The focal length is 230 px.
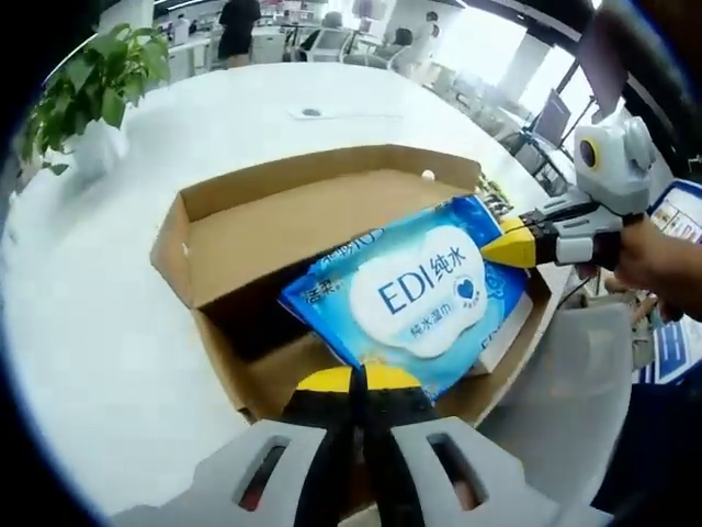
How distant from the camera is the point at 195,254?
151 mm

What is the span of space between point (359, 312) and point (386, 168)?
0.277 metres

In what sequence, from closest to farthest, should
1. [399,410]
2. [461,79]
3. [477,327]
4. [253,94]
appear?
[399,410] < [477,327] < [253,94] < [461,79]

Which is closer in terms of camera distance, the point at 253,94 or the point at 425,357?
the point at 425,357

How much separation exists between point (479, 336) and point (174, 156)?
1.589ft

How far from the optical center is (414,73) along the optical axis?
2717mm

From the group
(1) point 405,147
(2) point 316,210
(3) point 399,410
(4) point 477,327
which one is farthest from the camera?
(1) point 405,147

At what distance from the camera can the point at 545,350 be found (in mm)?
261

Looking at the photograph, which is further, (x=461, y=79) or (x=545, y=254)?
(x=461, y=79)

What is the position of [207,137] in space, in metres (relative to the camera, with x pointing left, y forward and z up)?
(0.278, 0.312, 0.226)

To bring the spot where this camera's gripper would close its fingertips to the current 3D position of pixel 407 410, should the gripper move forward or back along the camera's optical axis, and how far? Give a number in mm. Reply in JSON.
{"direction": "back", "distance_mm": 58}

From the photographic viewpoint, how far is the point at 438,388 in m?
0.127

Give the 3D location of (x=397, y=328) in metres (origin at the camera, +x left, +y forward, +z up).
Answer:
(-0.022, 0.128, -0.039)

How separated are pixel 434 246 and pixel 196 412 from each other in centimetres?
24.8

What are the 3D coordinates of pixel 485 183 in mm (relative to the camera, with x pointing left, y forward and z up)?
(-279, 441, 172)

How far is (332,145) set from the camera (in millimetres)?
368

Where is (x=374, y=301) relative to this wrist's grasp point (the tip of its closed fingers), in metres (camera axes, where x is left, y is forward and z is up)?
(-0.011, 0.005, 0.028)

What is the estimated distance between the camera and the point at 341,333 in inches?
4.69

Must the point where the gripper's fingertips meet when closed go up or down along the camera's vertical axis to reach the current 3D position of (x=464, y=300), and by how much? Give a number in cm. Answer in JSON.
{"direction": "up", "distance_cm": 2.4}

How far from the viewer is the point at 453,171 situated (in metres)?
0.263

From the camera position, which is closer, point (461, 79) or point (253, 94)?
point (253, 94)

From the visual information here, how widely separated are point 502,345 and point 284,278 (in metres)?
0.195

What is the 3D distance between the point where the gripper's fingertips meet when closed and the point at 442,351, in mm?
55

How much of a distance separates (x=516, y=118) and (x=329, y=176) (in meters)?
2.588

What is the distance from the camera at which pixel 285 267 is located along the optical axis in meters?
0.137

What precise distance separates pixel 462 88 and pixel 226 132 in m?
4.755

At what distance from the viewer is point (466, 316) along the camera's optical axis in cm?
14.3
